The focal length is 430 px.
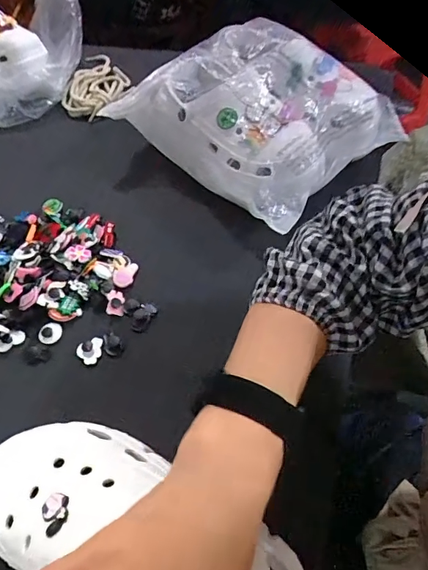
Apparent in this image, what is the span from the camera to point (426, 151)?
2.768 feet

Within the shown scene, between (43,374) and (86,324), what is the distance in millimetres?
66

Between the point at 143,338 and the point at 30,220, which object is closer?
the point at 143,338

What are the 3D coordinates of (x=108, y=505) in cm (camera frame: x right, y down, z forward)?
(-6.8, 14.2, 27.7)

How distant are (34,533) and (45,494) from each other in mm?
24

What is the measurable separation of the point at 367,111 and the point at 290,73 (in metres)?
0.100

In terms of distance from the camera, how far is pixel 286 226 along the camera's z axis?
45.2 centimetres

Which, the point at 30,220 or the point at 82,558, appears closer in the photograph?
the point at 82,558

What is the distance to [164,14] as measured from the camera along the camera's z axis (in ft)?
4.802

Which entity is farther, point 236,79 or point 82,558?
point 236,79

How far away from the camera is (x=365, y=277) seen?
0.301 m

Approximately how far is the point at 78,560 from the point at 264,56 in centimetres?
51.7

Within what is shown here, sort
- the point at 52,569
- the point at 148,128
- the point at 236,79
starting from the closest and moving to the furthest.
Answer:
the point at 52,569 < the point at 236,79 < the point at 148,128

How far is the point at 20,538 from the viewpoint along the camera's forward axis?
0.276 metres

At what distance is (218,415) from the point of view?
0.240 meters

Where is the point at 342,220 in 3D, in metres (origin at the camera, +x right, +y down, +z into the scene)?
(0.097, -0.049, 0.325)

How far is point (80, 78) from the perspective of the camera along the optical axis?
0.701 meters

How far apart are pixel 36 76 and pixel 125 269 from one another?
38.9cm

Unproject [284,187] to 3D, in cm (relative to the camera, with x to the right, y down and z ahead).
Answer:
(7.8, -10.8, 47.5)

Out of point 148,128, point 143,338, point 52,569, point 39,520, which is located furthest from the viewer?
point 148,128

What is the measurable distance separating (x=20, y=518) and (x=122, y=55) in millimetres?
755

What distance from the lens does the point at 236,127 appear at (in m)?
0.495

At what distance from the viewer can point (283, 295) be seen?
294mm
